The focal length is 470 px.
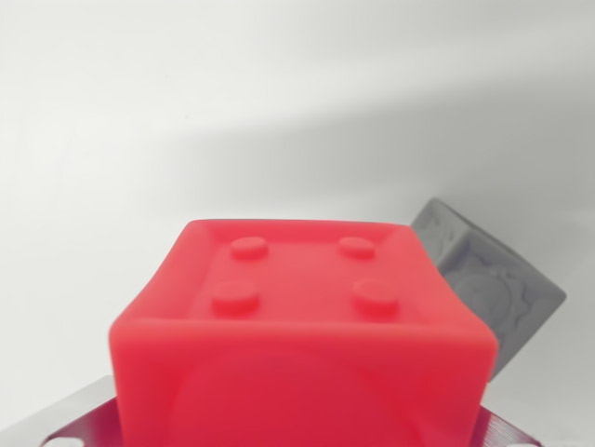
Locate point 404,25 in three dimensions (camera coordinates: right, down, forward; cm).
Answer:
(4.6, -9.2, 21.9)

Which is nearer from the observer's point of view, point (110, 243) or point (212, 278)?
point (212, 278)

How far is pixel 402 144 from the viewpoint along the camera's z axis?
23.5cm

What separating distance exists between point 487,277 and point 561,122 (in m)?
0.09

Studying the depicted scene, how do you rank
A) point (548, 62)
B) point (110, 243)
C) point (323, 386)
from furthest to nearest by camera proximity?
point (110, 243)
point (548, 62)
point (323, 386)

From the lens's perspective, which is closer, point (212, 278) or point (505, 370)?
point (212, 278)

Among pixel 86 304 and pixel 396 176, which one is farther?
pixel 86 304

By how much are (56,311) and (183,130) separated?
12.5 centimetres

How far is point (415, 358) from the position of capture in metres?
0.07

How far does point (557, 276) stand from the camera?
0.837ft

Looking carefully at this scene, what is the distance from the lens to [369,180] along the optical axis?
0.790 feet

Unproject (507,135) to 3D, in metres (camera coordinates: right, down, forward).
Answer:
(0.100, -0.044, 0.234)

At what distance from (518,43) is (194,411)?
0.721 ft

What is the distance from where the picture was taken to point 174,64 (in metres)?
0.22

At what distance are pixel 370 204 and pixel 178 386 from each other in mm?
185

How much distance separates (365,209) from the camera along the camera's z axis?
24.5cm

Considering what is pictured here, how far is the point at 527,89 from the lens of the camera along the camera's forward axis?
8.94 inches

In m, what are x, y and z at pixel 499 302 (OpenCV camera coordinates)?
(0.084, 0.033, 0.204)

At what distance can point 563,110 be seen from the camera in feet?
0.75

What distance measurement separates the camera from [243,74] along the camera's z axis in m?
0.23

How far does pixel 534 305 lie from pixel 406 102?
0.358 feet

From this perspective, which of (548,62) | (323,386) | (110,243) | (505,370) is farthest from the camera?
(505,370)

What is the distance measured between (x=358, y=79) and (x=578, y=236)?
14.2cm
